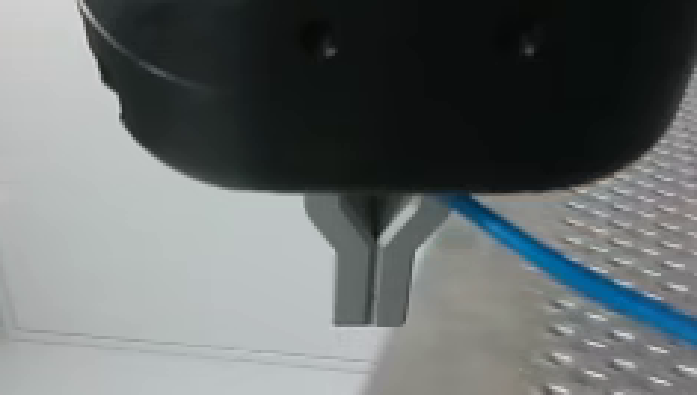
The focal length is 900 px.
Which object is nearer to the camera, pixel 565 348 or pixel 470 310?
pixel 565 348

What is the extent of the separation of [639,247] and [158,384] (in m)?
1.263

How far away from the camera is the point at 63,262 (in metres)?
1.620

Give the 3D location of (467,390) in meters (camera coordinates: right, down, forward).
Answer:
(0.040, 0.064, 0.299)

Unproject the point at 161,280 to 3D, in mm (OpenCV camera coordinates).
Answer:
(-331, 147, 1577)

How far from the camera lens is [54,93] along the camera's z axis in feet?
4.878

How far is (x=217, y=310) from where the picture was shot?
1.569 meters

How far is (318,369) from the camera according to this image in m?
1.549

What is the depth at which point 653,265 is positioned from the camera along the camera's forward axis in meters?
0.377

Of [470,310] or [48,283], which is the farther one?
[48,283]

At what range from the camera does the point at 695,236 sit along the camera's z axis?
40.2cm

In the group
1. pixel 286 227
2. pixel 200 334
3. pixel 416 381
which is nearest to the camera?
pixel 416 381

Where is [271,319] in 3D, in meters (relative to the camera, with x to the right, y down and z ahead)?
(-0.134, 0.211, 1.547)

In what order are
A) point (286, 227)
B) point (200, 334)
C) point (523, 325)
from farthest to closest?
point (200, 334) > point (286, 227) > point (523, 325)

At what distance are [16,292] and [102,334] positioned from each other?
186 millimetres

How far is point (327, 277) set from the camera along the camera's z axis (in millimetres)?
1483

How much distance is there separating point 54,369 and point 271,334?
1.329 ft

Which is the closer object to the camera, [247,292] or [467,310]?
[467,310]

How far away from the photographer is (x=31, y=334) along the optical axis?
1707mm

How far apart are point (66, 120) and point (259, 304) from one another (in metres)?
0.448

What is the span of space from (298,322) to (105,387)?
0.355 m

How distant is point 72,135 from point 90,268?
0.253 m

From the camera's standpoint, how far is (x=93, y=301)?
1.635m
